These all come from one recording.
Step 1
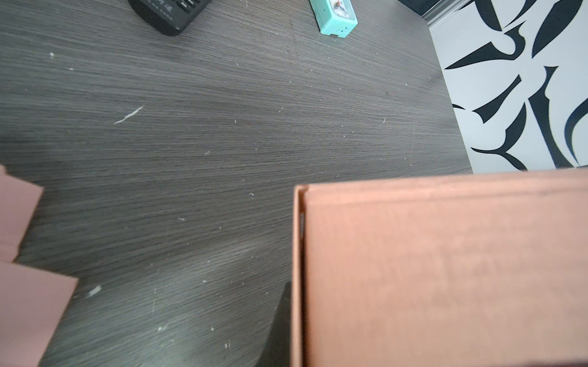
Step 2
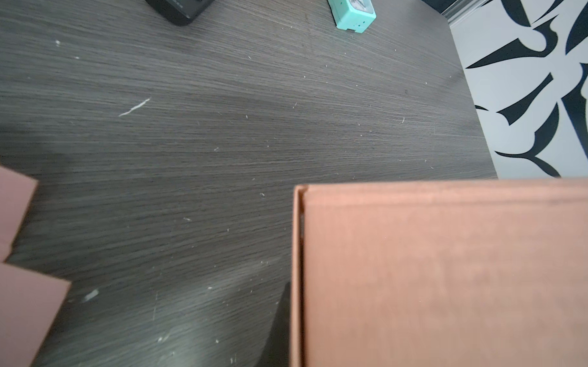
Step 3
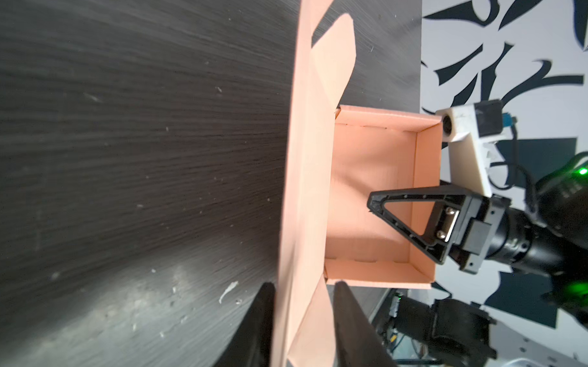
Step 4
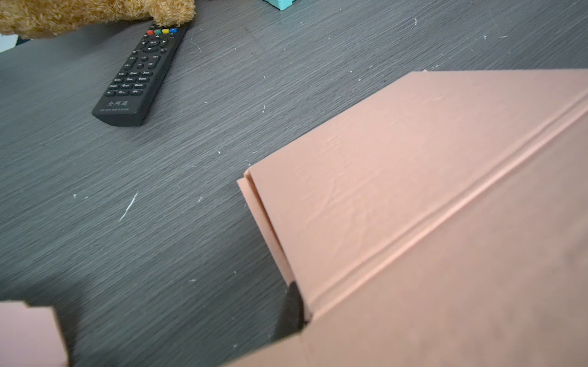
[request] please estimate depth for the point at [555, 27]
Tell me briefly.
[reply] Its depth is about 207 millimetres.
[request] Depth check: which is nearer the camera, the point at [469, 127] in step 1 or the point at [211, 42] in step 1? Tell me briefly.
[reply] Going with the point at [211, 42] in step 1.
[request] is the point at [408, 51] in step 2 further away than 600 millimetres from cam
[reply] no
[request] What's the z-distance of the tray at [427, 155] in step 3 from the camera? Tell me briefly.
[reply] 221 millimetres or so.
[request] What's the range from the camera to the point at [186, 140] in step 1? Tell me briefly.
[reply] Close to 190 millimetres.
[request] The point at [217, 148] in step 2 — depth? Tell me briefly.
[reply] Depth: 185 millimetres.
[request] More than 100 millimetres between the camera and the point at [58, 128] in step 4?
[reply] yes
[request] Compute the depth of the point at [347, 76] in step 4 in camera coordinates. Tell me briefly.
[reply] Maybe 216 millimetres.
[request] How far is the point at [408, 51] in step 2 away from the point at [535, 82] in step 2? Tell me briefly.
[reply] Around 341 millimetres, point to point.
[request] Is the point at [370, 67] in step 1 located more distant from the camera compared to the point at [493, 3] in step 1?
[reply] no
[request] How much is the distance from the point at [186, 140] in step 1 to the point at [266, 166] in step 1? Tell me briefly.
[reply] 77 millimetres or so.
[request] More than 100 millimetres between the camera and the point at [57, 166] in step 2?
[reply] yes
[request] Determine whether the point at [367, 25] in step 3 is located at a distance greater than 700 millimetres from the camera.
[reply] no
